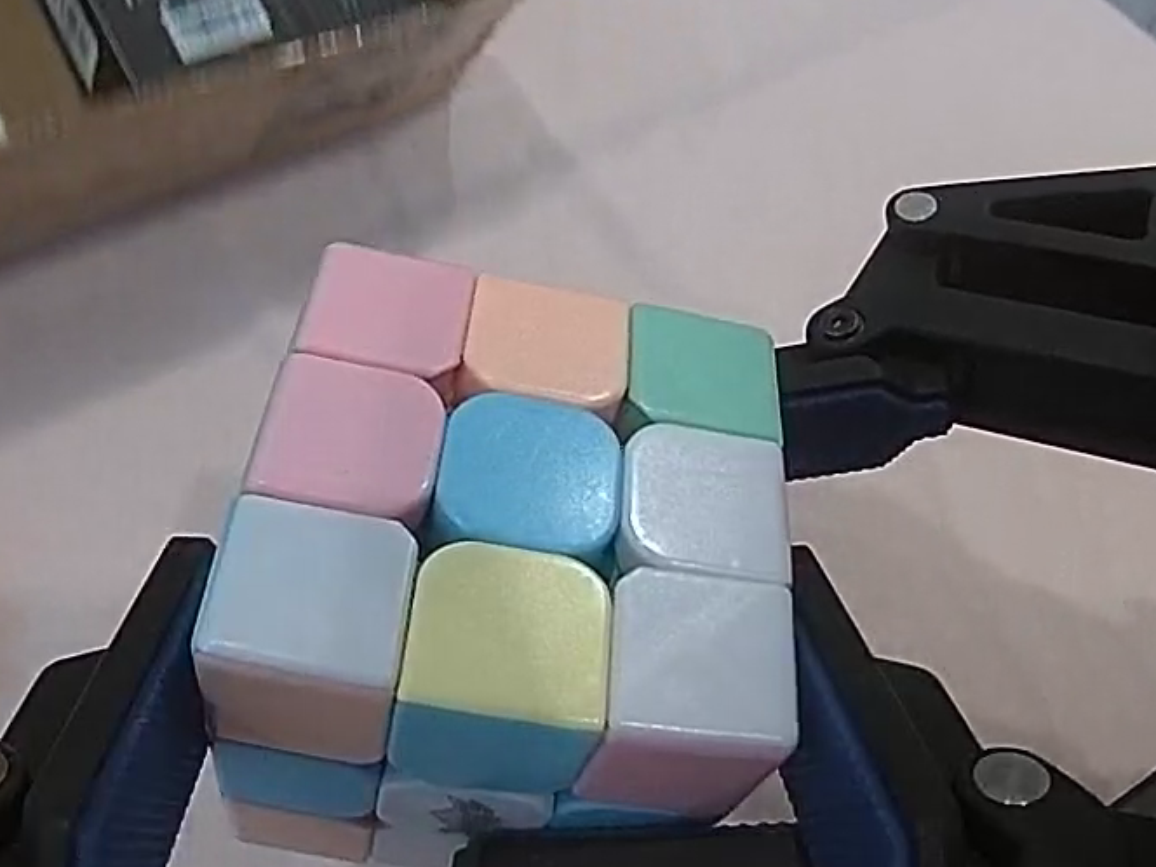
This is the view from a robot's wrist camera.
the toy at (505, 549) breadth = 0.057 m
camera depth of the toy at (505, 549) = 0.104 m
